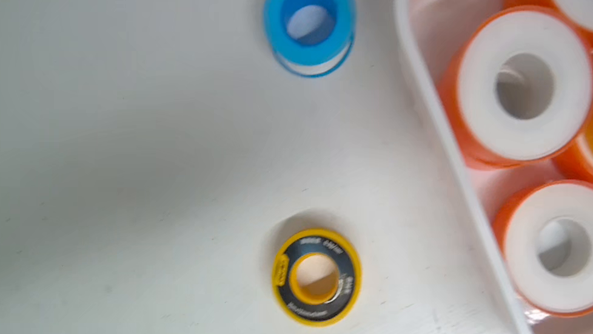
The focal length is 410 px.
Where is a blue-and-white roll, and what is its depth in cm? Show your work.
Location: (308, 14)
Opposite edges: (264, 20), (355, 20)
Apparent span = 355 − 264 = 91 px
Physical span ≈ 5.3 cm
Distance from the camera = focal length × physical span / apparent span = 410 × 5.3 / 91 = 23.9 cm
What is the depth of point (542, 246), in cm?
25.2
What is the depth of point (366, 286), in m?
0.26
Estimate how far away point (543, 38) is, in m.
0.20
